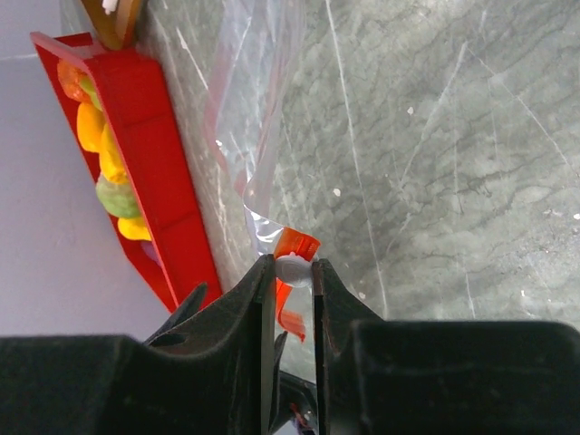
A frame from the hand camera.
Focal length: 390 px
Q1. Does the spot at (534, 279) lie farther from the camera than the spot at (186, 315)? Answer yes or no.
A1. no

Q2. how far past the spot at (323, 19) is the spot at (144, 45), depth-wise
A2. 23.6 centimeters

Q3. Check if the spot at (470, 62) is closer to camera than the spot at (87, 212). Answer yes or no.
A3. yes

Q4. Give me the range from the camera to the spot at (147, 117).
A4. 46.1 centimeters

Q5. What's the 3D distance the spot at (323, 19) to the spot at (144, 45)?
A5. 31.5 centimeters

